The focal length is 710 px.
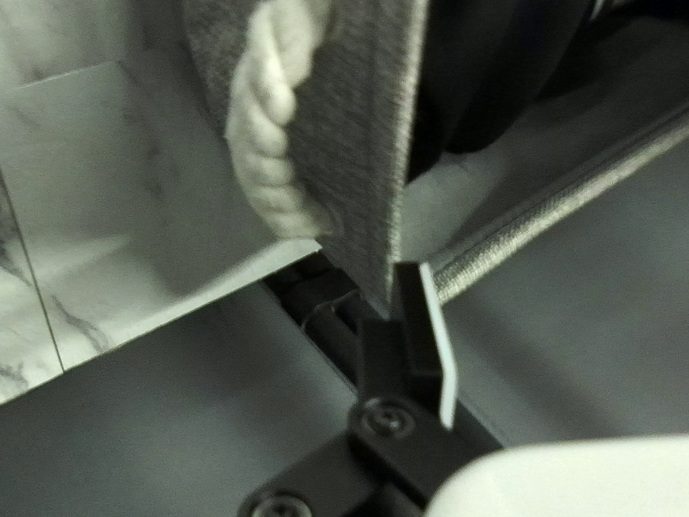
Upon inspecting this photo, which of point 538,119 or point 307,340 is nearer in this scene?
point 538,119

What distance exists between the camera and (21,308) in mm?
300

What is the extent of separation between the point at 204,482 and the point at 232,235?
122 mm

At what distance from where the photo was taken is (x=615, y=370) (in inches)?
16.61

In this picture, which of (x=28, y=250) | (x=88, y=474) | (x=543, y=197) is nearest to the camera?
(x=28, y=250)

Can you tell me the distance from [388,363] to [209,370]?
0.270 meters

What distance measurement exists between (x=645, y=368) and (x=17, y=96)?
363 mm

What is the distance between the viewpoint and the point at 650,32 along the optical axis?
1.298 ft

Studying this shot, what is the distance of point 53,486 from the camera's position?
1.091 ft

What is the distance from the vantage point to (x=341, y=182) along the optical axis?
0.703ft

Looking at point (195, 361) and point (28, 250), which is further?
point (195, 361)

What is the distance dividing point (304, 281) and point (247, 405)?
0.085m

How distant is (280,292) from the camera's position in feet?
1.356

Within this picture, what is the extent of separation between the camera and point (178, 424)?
1.175ft

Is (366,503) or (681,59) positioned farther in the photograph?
(681,59)

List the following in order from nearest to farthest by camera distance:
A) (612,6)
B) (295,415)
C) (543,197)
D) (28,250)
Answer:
(28,250)
(543,197)
(295,415)
(612,6)

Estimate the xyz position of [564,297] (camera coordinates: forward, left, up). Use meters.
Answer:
(0.456, -0.139, -0.025)

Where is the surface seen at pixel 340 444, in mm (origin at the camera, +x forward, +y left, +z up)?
(108, 1, -28)

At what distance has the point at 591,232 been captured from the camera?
0.494 m

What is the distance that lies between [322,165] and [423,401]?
117 millimetres

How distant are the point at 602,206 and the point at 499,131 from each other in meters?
0.234

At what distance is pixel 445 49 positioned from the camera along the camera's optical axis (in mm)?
220

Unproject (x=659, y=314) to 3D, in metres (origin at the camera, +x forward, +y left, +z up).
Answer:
(0.453, -0.198, -0.036)
